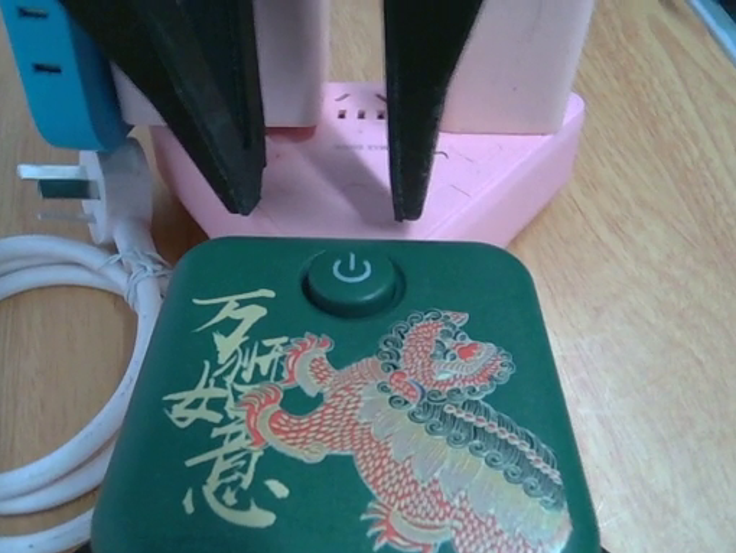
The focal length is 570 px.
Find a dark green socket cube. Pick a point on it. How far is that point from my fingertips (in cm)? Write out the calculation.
Where the fingertips would meet: at (345, 542), depth ≈ 9.5 cm
Dark green socket cube: at (344, 506), depth ≈ 6.0 cm
Ahead = object depth − fingertip depth = 6.0 − 9.5 = -3.5 cm
Right of the fingertips ≈ 0.0 cm
Down from the fingertips ≈ -1.6 cm
Straight-line distance = √(ahead² + right² + down²) = √((-3.5)² + 0.0² + (-1.6)²) = 3.8 cm
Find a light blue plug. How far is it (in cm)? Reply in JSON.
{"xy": [65, 75], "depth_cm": 14.5}
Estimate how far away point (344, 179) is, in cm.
15.3
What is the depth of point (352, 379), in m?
0.070
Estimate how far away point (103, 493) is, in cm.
6.4
